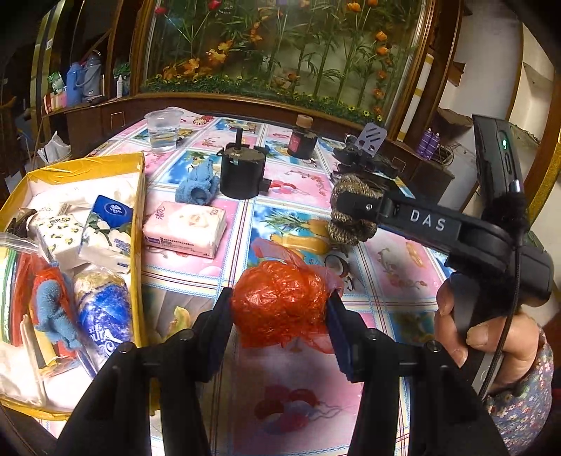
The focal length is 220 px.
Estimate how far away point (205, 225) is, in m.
0.201
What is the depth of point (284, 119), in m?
1.192
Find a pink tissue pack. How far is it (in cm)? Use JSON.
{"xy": [180, 227], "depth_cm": 19.2}
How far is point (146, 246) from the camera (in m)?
0.194
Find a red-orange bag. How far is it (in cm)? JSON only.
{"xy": [279, 300], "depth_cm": 10.2}
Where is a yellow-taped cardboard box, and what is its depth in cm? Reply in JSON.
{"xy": [112, 165], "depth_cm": 23.4}
